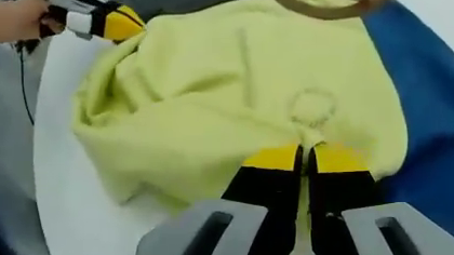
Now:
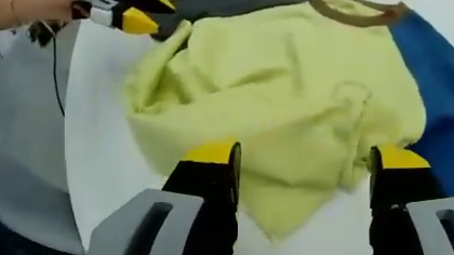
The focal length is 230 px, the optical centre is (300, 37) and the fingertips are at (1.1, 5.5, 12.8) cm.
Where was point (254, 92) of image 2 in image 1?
[199, 102]
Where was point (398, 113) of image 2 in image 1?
[372, 132]
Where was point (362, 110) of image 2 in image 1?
[324, 127]
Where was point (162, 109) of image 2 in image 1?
[109, 120]
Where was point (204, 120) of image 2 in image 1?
[142, 135]
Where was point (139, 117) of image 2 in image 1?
[85, 129]
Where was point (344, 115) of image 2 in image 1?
[302, 133]
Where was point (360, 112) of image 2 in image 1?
[321, 130]
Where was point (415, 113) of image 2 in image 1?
[395, 132]
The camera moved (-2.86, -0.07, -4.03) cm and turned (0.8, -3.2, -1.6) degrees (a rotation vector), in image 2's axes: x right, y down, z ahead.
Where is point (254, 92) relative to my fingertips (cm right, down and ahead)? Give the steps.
Match in image 1: (199, 102)
Lens distortion: too large to triangulate
Depth by eye ≈ 20.6 cm
Right of the camera ≈ -4.3 cm
Down from the camera ≈ 5.1 cm
From the fingertips = (right, down, depth) - fingertips = (-4.3, 5.1, 20.6) - (1.1, 5.5, 12.8) = (-5.4, -0.4, 7.8) cm
Is that point where the fingertips would close? no
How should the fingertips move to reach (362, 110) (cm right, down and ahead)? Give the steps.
Match in image 1: (324, 127)
Lens distortion: too large to triangulate
Depth by eye ≈ 15.6 cm
Right of the camera ≈ 4.5 cm
Down from the camera ≈ 5.3 cm
From the fingertips = (right, down, depth) - fingertips = (4.5, 5.3, 15.6) - (1.1, 5.5, 12.8) = (3.4, -0.2, 2.8) cm
Is that point where the fingertips would close? no
